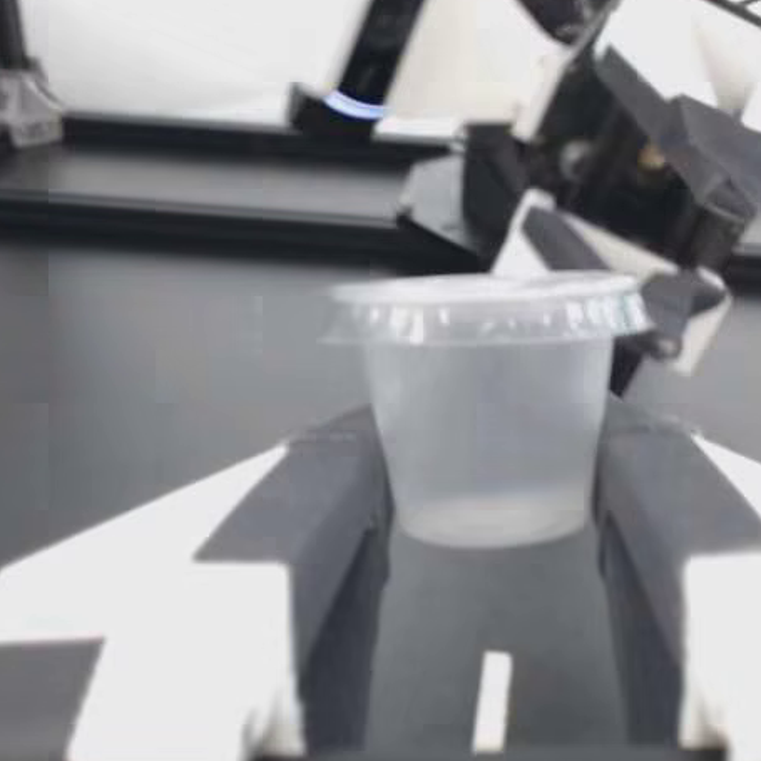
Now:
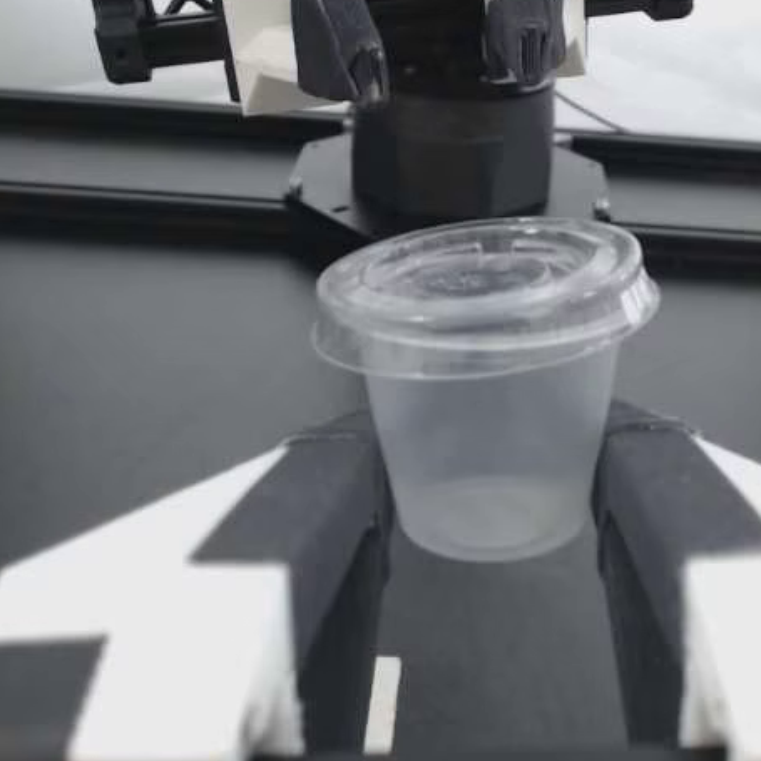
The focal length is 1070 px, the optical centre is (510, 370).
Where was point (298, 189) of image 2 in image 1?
[409, 210]
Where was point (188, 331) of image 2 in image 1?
[304, 341]
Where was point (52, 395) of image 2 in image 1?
[179, 397]
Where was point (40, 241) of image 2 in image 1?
[169, 255]
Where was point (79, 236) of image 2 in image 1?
[204, 251]
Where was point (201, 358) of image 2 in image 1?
[316, 366]
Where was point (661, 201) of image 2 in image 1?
out of view
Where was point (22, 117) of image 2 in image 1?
[152, 141]
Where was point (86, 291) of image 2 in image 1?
[210, 302]
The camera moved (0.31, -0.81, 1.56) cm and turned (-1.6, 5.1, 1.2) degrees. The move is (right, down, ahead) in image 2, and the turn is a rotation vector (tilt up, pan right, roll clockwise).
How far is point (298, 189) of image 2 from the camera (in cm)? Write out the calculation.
Same point in image 1: (409, 210)
Lens distortion: small
Corrected for the turn = (409, 210) rotated by (1.6, -5.1, -1.2) degrees = (307, 180)
Parallax in x = 307 - 298 = 9 px, too small to triangulate
Depth ~ 64.3 cm
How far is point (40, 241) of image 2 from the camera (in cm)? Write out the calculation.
Same point in image 1: (169, 255)
Lens distortion: small
Corrected for the turn = (169, 255) rotated by (1.6, -5.1, -1.2) degrees = (57, 229)
Parallax in x = 57 - 40 = 17 px
Pixels from centre = 57 - 510 = -453 px
Depth = (focal length * move right - pixels from centre * move ahead) / parallax = (1070 * 0.31 - (-453) * 1.56) / 17 = (331.7 - (-706.68)) / 17 = 1038.38 / 17 = 61.1 cm
